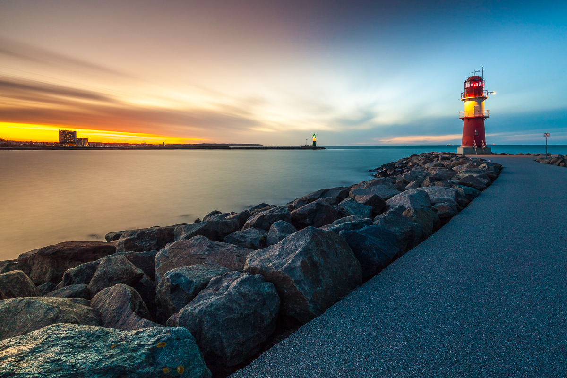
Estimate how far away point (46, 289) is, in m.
3.77
